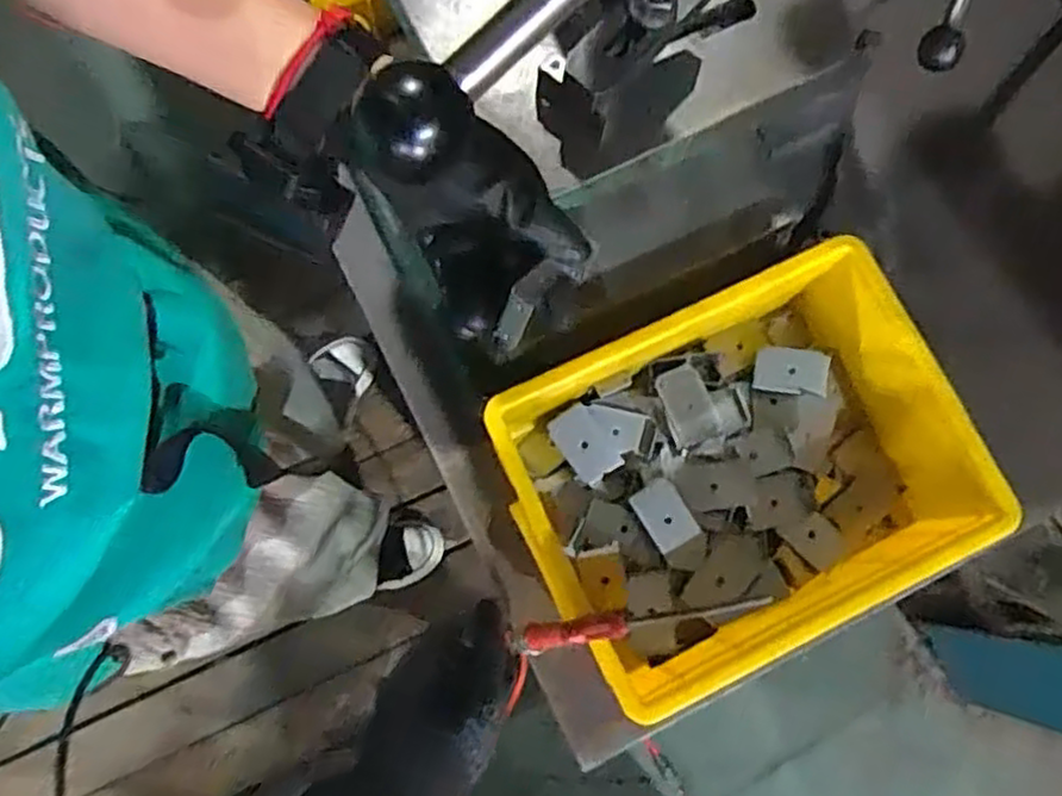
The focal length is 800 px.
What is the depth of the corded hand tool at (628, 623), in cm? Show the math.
Edges: (515, 651), (774, 598)
Real span across the line of sight ≈ 17.5 cm
Span in pixels = sqrt((774 - 515)^2 + (651 - 598)^2) = 264 px
Depth = focal length * real span / span in pixels = 800 * 17.5 / 264 = 53.0 cm
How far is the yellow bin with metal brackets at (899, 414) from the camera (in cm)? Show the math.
Edges: (544, 580), (942, 368)
Real span across the line of sight ≈ 37.6 cm
Span in pixels = sqrt((942 - 544)^2 + (580 - 368)^2) = 451 px
Depth = focal length * real span / span in pixels = 800 * 37.6 / 451 = 66.7 cm
